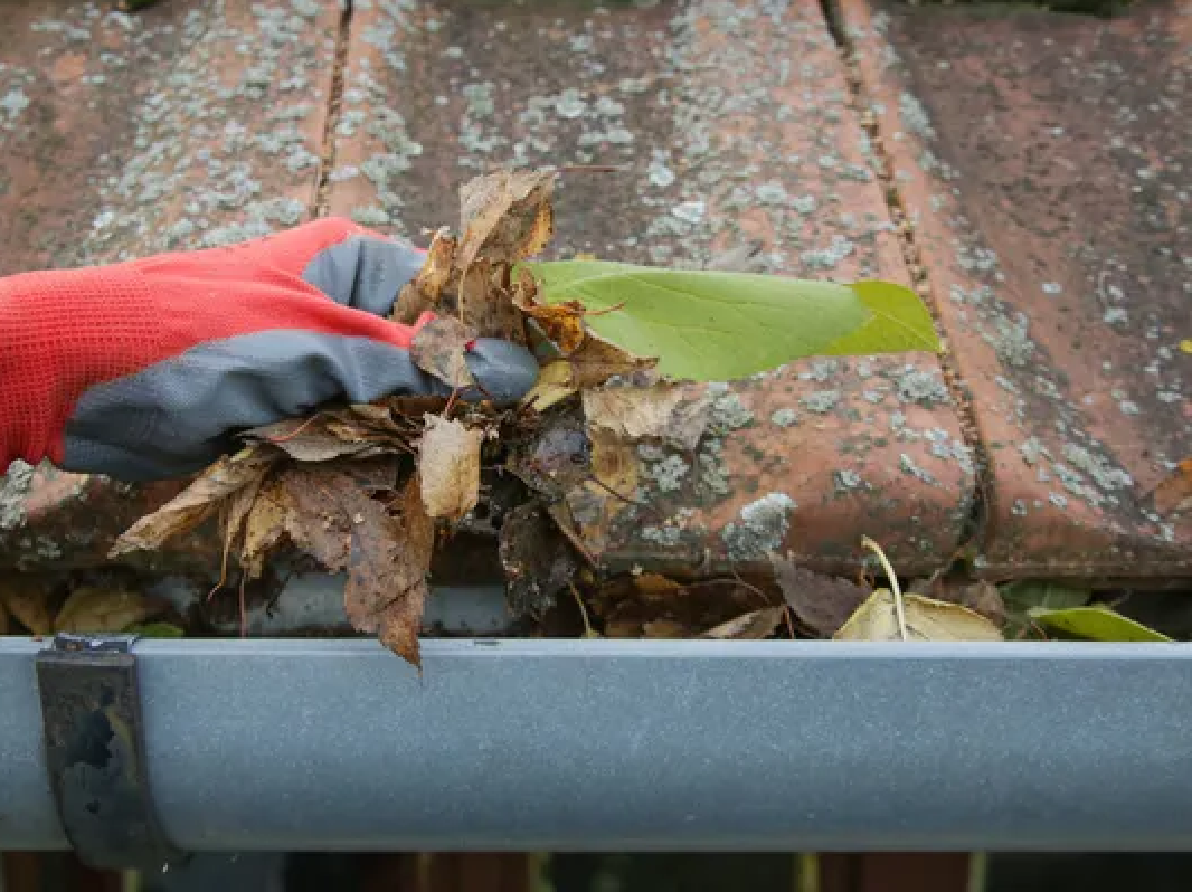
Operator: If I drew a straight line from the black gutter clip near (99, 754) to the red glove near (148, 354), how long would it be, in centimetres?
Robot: approx. 12.5cm
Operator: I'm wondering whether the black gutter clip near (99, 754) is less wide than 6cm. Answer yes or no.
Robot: yes
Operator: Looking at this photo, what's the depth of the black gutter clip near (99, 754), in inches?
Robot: approx. 22.4in
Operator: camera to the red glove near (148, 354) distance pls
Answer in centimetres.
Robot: approx. 60.0cm
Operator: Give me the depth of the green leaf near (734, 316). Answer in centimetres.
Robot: approx. 62.0cm
